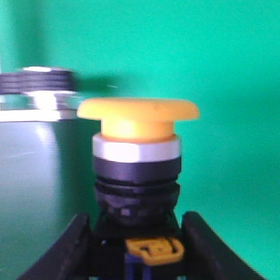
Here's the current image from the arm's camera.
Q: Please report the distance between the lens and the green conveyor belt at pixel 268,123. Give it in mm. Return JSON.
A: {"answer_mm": 227}
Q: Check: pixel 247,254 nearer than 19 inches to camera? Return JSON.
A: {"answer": true}
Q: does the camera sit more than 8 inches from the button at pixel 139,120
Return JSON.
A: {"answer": false}
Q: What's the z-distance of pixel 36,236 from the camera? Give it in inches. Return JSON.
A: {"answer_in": 7.3}
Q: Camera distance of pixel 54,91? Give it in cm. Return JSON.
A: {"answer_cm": 18.0}
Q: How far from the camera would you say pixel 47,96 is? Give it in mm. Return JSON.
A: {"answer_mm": 181}
